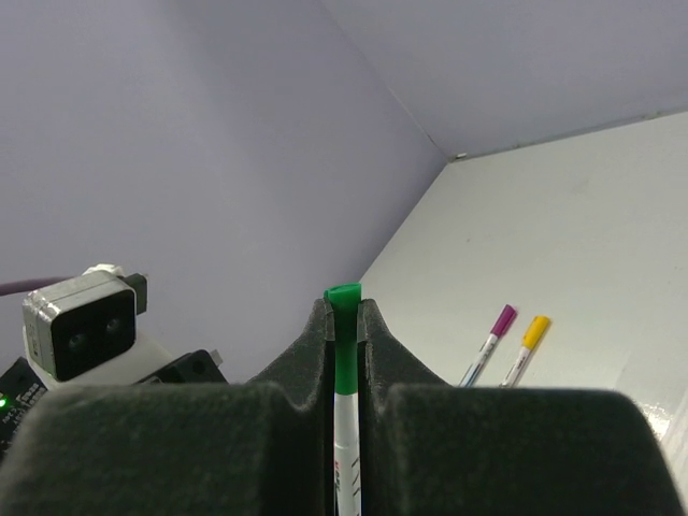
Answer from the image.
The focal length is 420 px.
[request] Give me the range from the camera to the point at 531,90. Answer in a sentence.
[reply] The distance from the camera to the point at 531,90 is 68.1cm.
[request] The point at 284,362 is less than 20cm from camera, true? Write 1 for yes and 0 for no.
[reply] 1
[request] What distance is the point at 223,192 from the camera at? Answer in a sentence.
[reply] Relative to the camera, the point at 223,192 sits at a depth of 74.7cm.
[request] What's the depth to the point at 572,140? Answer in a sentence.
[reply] Relative to the camera, the point at 572,140 sits at a depth of 65.0cm.
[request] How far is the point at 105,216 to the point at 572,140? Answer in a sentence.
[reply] The point at 572,140 lies at a distance from the point at 105,216 of about 74.5cm.
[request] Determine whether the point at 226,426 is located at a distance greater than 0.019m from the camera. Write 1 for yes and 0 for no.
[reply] 1
